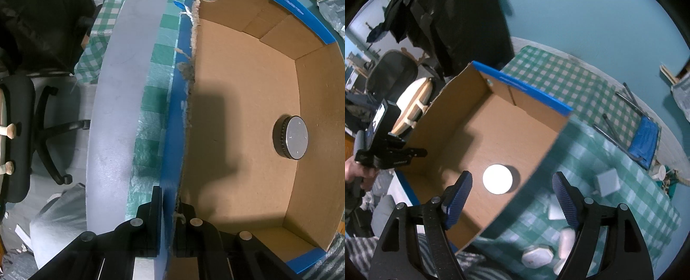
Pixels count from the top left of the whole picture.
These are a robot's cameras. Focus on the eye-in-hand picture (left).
**Question:** depth of the brown cardboard box at column 243, row 135
**Answer:** Along the camera's viewing axis, the brown cardboard box at column 243, row 135 is 187mm out.

**Question:** Tell me how far into the scene the spot at column 236, row 254 sits, measured from the camera.
**Answer:** The distance from the camera to the spot at column 236, row 254 is 59mm.

**Question:** Please tell me the depth of the spot at column 59, row 80 as seen from the camera.
**Answer:** Relative to the camera, the spot at column 59, row 80 sits at a depth of 848mm.

**Question:** So how far away from us is the spot at column 58, row 69 in this picture?
**Answer:** The depth of the spot at column 58, row 69 is 695mm.

